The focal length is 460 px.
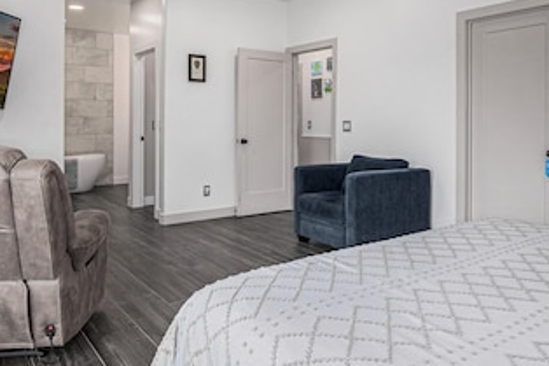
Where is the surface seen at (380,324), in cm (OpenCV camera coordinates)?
(29, 37, 127)

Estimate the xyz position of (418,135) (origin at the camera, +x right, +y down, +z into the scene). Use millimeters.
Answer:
(1386, -473, 4296)

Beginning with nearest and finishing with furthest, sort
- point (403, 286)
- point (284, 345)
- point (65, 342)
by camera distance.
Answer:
1. point (284, 345)
2. point (403, 286)
3. point (65, 342)

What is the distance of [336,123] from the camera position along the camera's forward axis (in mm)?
5210

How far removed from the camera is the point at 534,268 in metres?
1.76

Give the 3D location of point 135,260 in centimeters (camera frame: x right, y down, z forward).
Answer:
(-115, 61, 394)

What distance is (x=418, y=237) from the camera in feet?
7.28

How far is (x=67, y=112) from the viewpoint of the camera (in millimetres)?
7591

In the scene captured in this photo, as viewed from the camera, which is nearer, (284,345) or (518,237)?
(284,345)

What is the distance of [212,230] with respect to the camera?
4989 mm

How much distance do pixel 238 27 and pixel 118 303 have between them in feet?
12.0

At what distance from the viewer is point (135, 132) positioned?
6229mm

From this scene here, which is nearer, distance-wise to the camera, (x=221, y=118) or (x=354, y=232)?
(x=354, y=232)

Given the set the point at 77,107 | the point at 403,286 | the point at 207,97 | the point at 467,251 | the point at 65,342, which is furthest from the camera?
the point at 77,107

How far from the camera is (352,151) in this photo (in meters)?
5.04

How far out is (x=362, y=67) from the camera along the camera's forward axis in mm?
4793

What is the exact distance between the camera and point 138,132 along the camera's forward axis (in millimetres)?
6244

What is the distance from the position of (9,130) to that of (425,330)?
4256 millimetres

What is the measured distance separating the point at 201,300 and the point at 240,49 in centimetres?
437

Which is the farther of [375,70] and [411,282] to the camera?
[375,70]

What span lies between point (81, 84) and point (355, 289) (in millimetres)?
7357

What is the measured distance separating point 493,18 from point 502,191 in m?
1.45

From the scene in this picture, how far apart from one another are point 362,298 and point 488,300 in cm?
39
